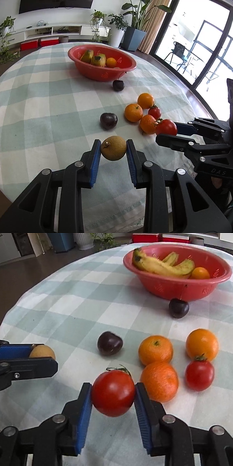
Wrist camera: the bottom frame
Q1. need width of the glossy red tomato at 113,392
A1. Roughly 2.9 centimetres

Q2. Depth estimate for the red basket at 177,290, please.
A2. Roughly 21.8 centimetres

